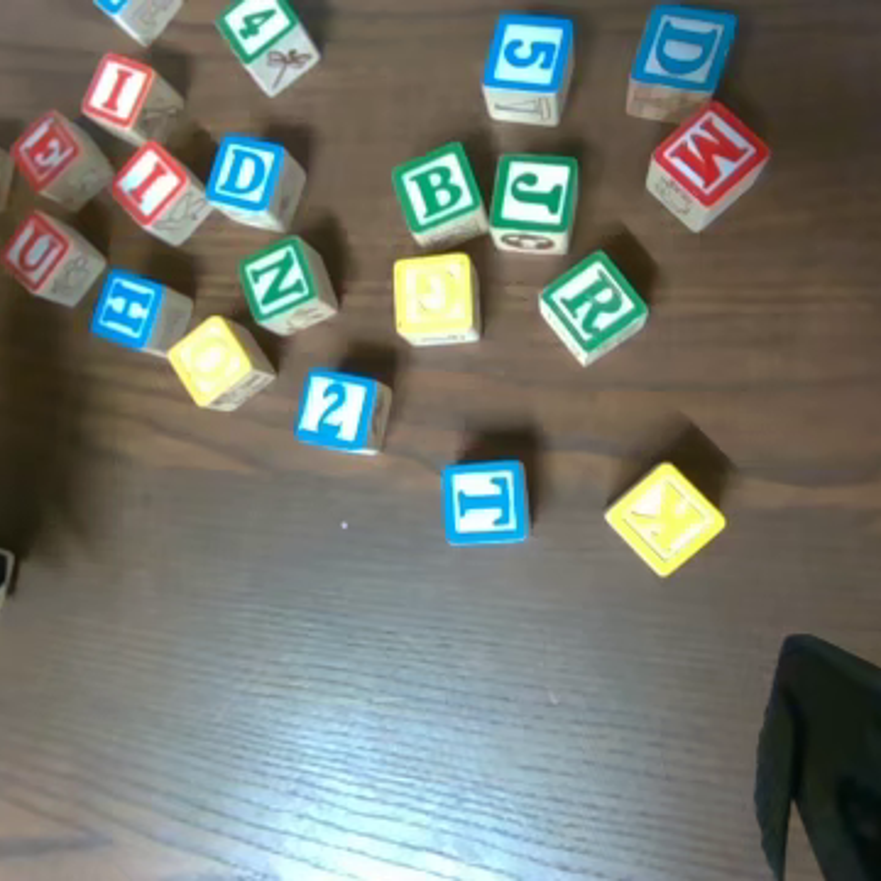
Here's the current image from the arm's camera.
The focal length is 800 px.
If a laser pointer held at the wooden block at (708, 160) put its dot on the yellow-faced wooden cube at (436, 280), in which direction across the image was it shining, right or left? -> left
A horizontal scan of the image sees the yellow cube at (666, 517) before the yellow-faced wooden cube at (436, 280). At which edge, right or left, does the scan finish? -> left
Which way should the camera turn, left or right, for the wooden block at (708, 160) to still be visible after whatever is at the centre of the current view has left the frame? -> right
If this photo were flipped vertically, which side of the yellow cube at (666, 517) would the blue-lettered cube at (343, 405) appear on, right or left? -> left
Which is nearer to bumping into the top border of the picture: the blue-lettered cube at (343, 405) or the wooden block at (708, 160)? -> the wooden block
